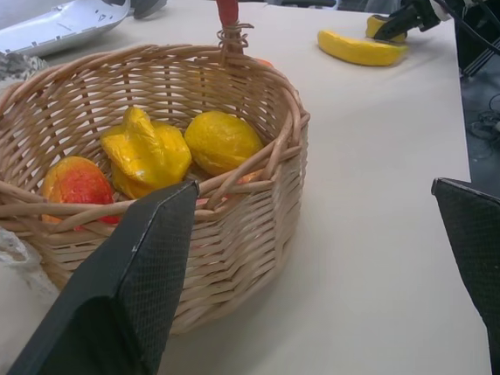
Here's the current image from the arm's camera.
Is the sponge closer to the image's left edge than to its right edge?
no

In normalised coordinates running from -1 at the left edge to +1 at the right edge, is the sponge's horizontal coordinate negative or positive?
positive

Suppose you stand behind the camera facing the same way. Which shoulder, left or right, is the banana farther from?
left

